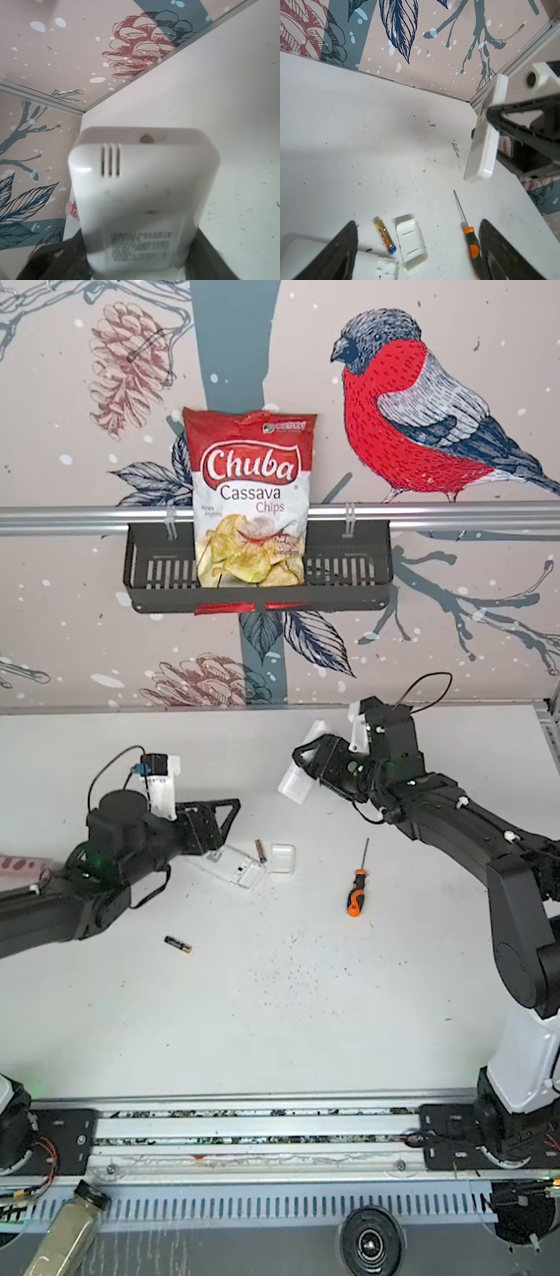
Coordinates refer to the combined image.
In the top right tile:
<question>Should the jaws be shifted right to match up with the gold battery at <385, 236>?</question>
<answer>no</answer>
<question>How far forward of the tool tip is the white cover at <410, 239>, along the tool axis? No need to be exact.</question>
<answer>roughly 0.09 m</answer>
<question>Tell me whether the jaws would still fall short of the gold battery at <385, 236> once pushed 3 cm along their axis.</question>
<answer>yes</answer>
